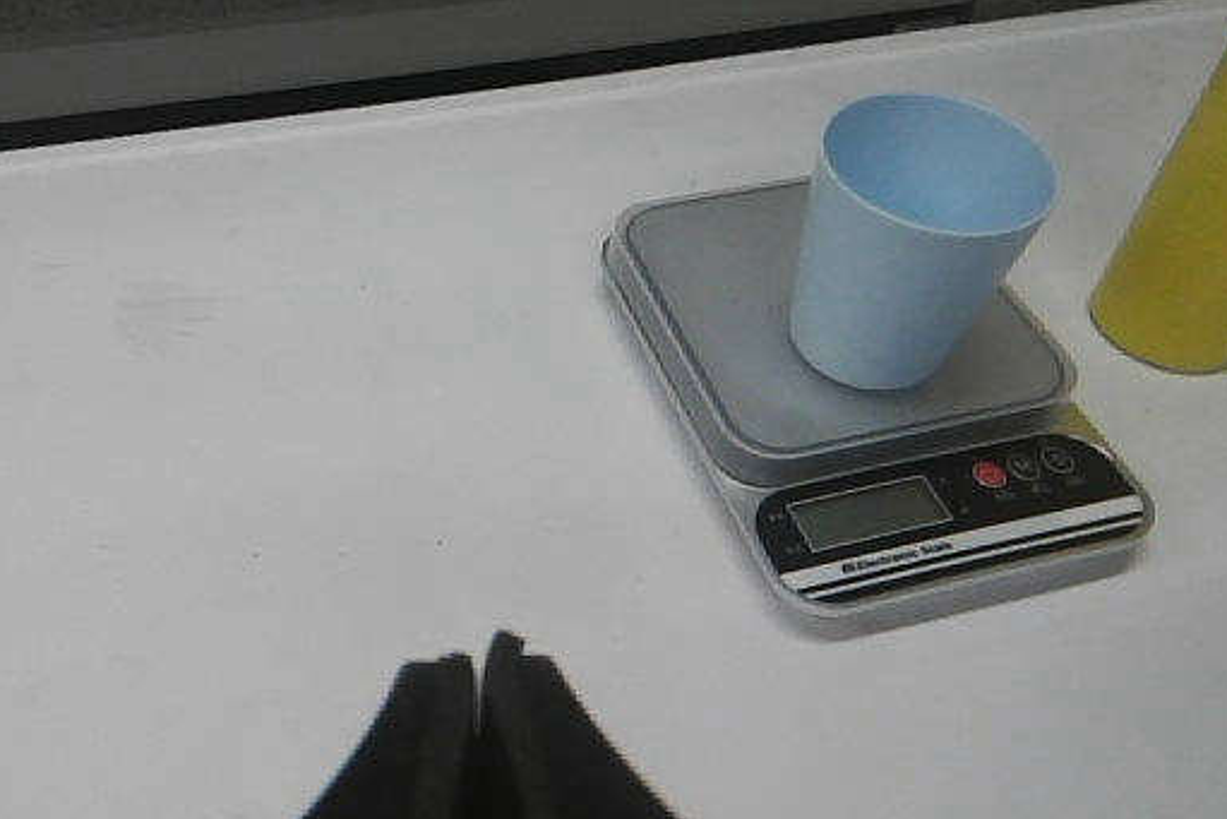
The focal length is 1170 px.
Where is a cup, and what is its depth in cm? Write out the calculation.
Position in the image: (930, 190)
Edge pixels: (832, 378), (971, 101)
Apparent size = sqrt((971 - 832)^2 + (378 - 101)^2) = 310 px
Physical size: about 10.4 cm
Depth = focal length * physical size / apparent size = 1170 * 10.4 / 310 = 39.3 cm
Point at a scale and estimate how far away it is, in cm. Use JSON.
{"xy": [956, 491], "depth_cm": 42.4}
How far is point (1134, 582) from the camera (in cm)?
42.5
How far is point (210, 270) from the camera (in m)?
0.520
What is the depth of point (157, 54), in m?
0.559
